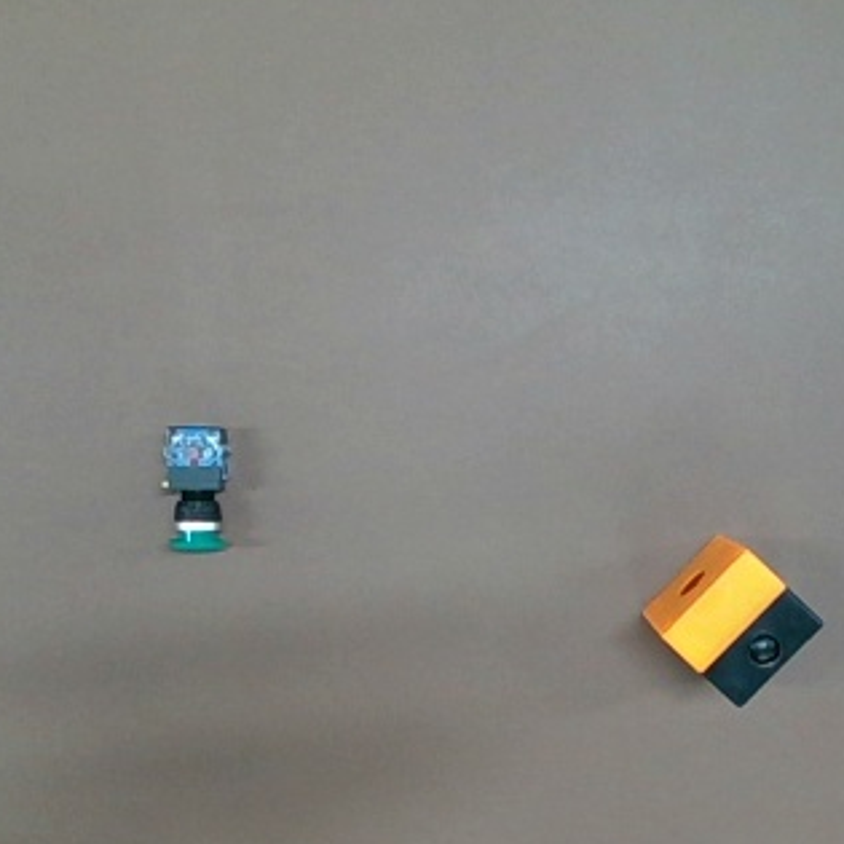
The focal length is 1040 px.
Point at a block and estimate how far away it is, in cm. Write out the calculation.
Pixel: (724, 612)
Opposite edges: (683, 570), (781, 669)
Apparent span = sqrt((781 - 683)**2 + (669 - 570)**2) = 139 px
Physical span ~ 8.5 cm
Depth = focal length * physical span / apparent span = 1040 * 8.5 / 139 = 63.6 cm
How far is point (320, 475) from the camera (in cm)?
67.4
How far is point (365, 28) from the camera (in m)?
0.64
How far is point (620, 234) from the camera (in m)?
0.65
